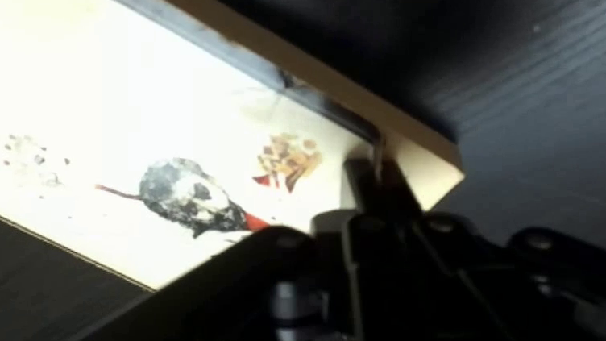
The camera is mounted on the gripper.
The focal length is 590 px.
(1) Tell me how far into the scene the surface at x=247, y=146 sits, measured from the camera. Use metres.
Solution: approx. 0.174 m
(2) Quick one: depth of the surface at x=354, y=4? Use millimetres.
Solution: approx. 157 mm
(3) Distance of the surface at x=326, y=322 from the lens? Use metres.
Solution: approx. 0.128 m
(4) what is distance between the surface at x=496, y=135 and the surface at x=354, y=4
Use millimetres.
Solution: approx. 59 mm
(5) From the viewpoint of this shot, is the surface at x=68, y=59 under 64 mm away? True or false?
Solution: false
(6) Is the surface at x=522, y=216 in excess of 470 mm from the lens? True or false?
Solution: false
